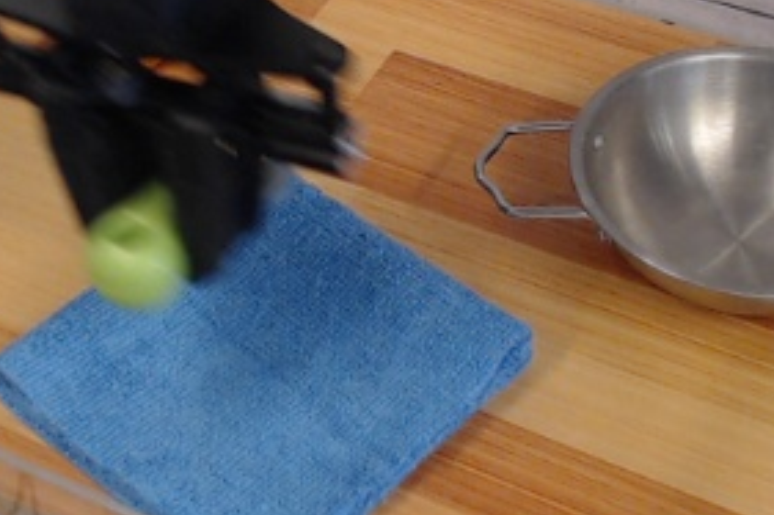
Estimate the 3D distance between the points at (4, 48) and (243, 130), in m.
0.069
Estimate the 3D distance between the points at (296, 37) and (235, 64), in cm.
1.5
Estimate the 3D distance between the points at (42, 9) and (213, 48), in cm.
4.6
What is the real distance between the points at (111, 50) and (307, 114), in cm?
4.6
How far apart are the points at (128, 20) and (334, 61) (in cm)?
4.7
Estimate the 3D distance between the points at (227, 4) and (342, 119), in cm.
3.8
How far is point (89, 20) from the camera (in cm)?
37.5
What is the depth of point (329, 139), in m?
0.372
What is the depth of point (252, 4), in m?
0.382
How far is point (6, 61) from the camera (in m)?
0.405
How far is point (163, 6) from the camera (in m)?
0.365
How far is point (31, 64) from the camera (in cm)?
40.2
